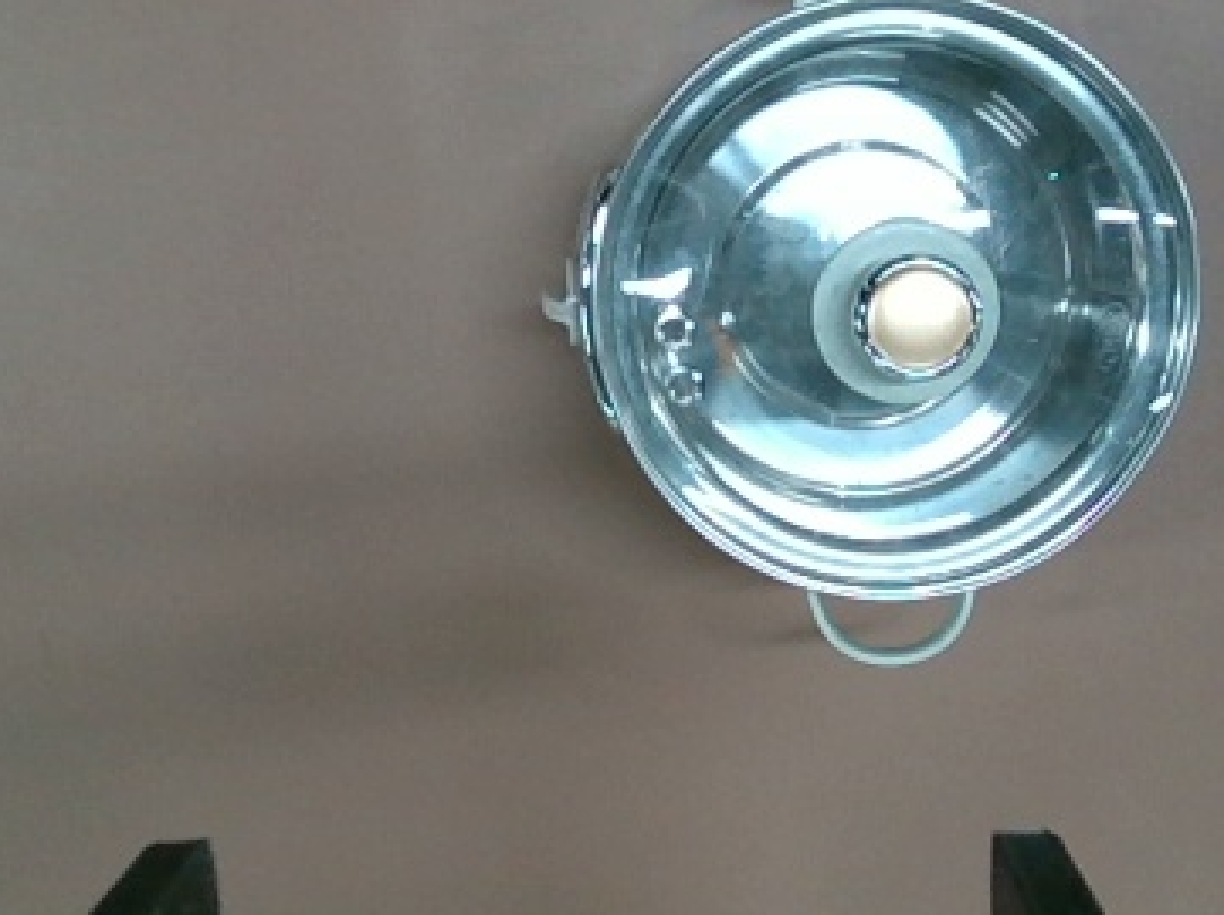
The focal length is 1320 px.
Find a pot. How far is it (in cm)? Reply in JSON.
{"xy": [876, 306], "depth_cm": 51.2}
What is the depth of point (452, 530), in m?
0.665
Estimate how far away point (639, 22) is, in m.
0.628
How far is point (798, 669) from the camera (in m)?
0.678
